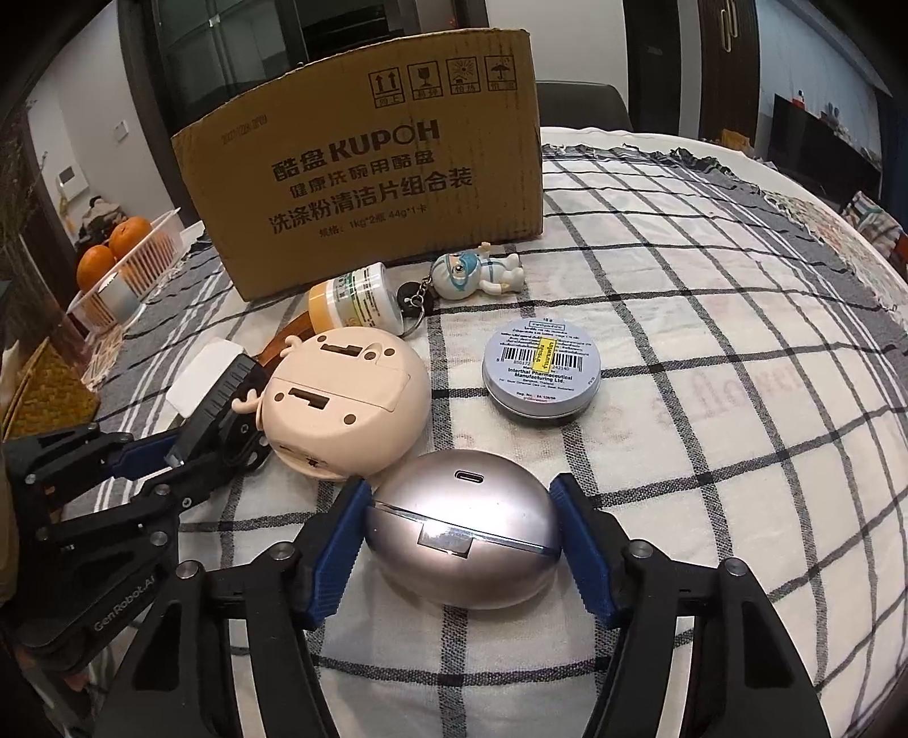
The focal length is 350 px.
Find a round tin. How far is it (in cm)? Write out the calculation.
Position in the image: (540, 365)
Endpoints: (482, 369), (600, 369)
Size in pixels = 600 - 482 = 118 px
True size: about 4.8 cm
Distance = focal length * true size / size in pixels = 350 * 4.8 / 118 = 14.2 cm
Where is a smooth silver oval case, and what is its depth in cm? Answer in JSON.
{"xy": [461, 526], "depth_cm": 9.2}
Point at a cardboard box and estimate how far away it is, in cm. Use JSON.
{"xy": [402, 147], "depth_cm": 16.5}
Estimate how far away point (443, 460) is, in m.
0.108
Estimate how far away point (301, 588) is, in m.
0.064
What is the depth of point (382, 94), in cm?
13.7
